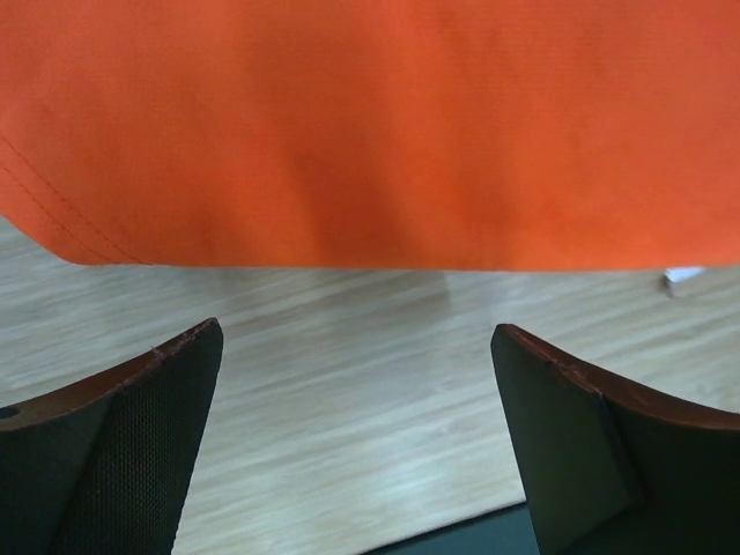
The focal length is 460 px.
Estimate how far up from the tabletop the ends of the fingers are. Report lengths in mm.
approximately 22 millimeters
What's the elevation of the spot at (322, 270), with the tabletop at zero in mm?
approximately 0 millimeters
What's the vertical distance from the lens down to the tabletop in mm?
approximately 157 millimeters
